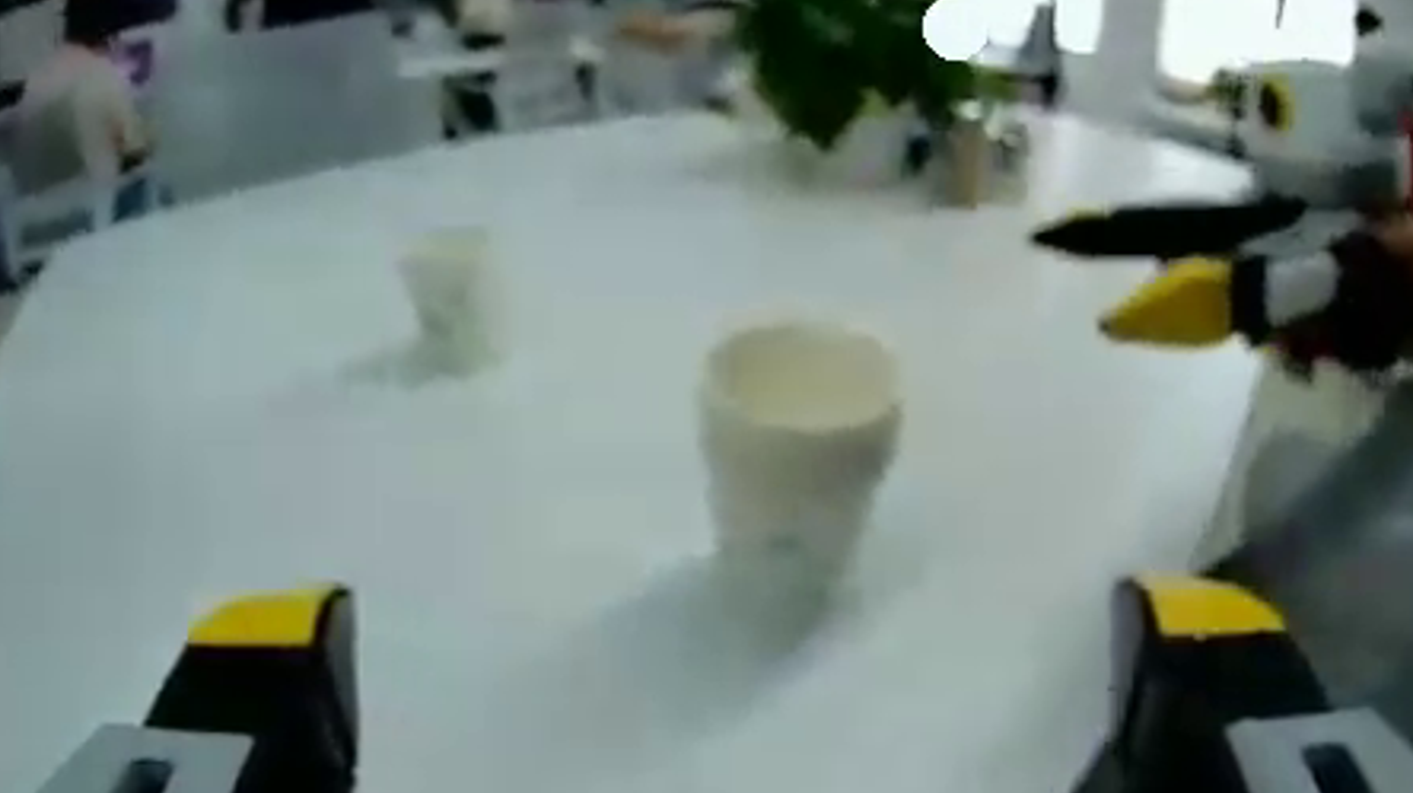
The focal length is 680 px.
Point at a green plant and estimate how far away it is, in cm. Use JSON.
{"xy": [832, 42], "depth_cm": 74.0}
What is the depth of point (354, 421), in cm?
37.2
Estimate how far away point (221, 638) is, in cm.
7.3
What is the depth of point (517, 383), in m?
0.422
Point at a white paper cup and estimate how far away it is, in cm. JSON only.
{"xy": [797, 396], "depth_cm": 24.9}
